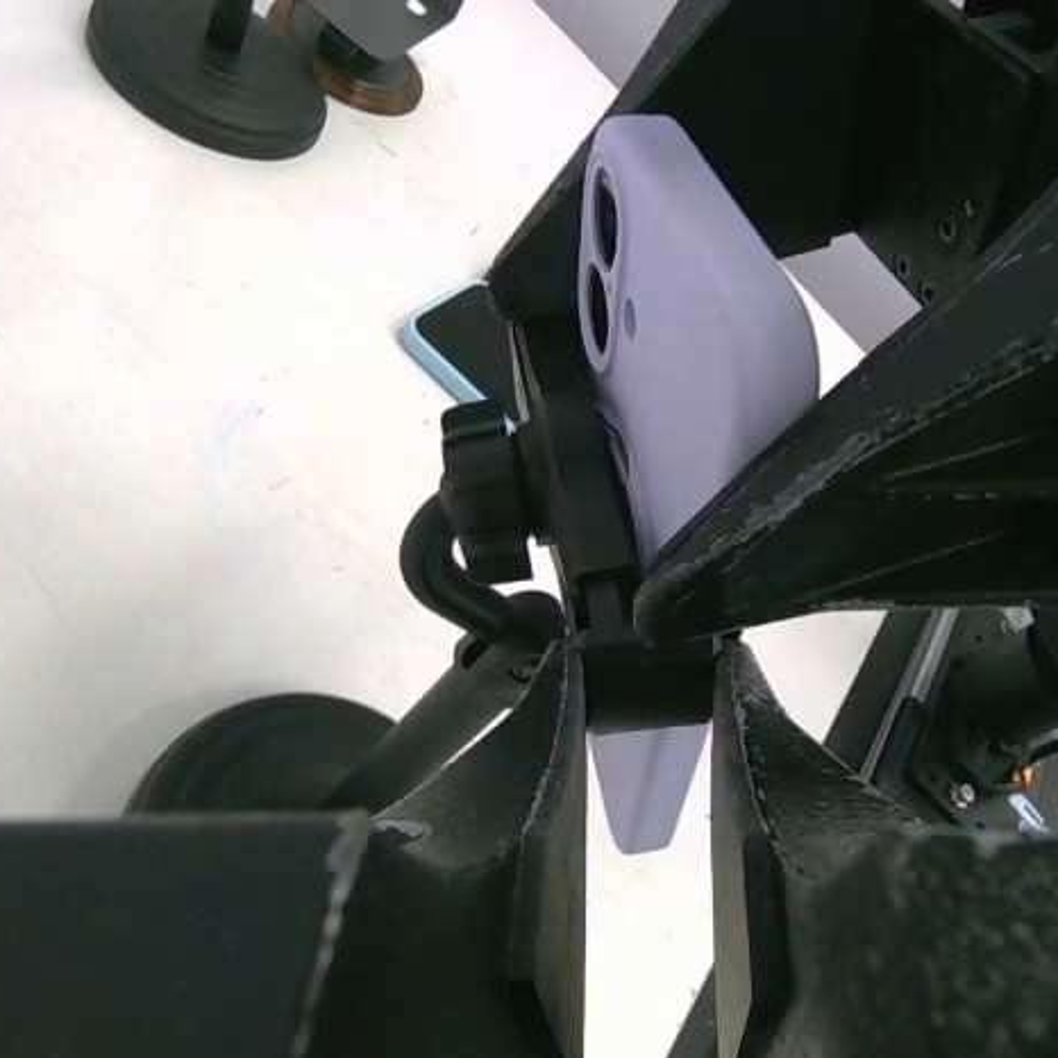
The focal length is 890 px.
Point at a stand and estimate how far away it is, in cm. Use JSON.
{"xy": [207, 69], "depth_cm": 43.8}
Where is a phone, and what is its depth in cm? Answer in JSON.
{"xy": [455, 334], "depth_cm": 45.4}
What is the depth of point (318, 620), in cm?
34.3
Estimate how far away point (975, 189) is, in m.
0.15
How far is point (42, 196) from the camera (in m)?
0.36
